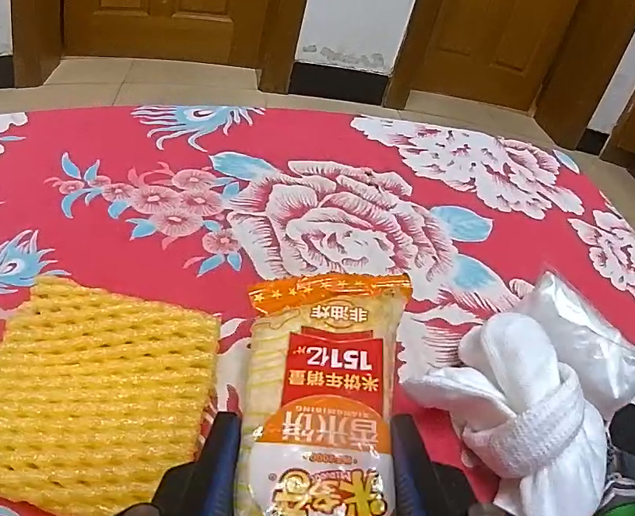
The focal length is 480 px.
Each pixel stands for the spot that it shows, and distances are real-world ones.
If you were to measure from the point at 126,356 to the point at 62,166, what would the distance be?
0.14 metres

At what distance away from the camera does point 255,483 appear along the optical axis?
9.7 centimetres

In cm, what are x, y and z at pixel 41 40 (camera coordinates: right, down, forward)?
(-97.6, -80.1, 138.1)

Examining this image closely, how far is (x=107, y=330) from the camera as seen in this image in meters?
0.15

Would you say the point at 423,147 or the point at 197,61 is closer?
the point at 423,147

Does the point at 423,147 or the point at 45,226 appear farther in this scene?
the point at 423,147

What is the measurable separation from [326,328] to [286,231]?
0.344 feet

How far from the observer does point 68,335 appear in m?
0.14

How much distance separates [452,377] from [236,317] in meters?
0.09

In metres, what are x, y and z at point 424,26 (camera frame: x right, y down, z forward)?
(0.373, -0.830, 1.531)

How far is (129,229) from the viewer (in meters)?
0.21

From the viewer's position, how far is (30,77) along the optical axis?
54.67 inches

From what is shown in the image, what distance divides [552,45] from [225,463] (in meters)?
2.37

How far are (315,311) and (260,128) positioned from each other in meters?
0.19

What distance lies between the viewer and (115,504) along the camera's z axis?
109 millimetres

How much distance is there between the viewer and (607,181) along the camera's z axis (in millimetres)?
1826

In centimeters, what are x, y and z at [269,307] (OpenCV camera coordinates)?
(-1.4, 1.4, 13.7)

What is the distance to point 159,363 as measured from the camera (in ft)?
0.47

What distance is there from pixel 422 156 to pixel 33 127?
0.26m

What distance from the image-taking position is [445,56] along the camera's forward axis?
1850 millimetres

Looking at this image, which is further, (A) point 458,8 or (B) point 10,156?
(A) point 458,8

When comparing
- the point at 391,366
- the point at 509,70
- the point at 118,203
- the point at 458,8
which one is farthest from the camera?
the point at 509,70

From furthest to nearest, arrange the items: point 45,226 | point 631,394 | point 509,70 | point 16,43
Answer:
point 509,70
point 16,43
point 45,226
point 631,394
